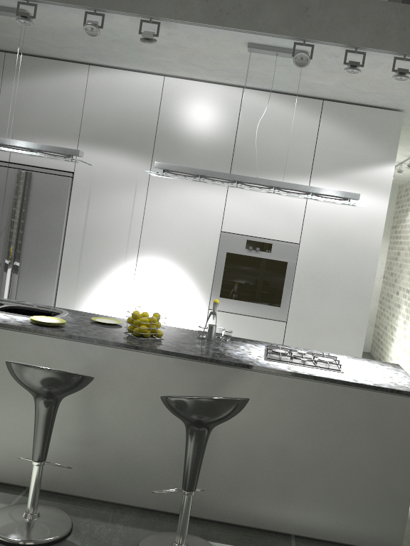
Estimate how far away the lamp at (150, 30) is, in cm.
405.4
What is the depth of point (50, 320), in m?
3.929
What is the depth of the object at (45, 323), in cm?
393.9
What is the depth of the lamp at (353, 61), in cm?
398.9
